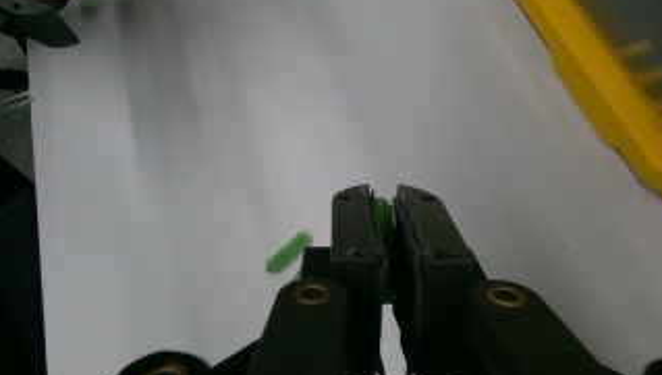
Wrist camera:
the spot at x=486, y=197 distance from viewpoint = 21.5 centimetres
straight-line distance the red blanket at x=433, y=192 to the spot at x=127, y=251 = not in this picture
the spot at x=221, y=102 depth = 26.7 centimetres
